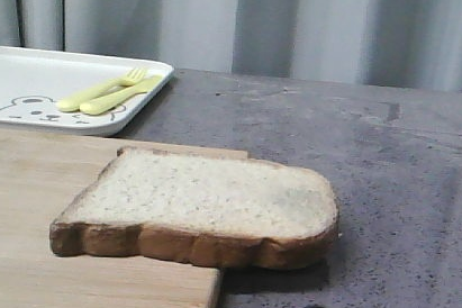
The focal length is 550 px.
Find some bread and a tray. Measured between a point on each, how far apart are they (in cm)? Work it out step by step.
Bread: pixel (218, 213), depth: about 28.8 cm
Tray: pixel (10, 87), depth: about 56.7 cm
Gap in the image plane: about 27.6 cm
Depth gap = 56.7 - 28.8 = 27.9 cm
Distance = sqrt(gap in the image plane^2 + depth gap^2) = sqrt(27.6^2 + 27.9^2) = 39.2 cm
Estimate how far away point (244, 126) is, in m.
0.532
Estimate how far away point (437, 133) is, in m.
0.568
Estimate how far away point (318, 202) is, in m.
0.314
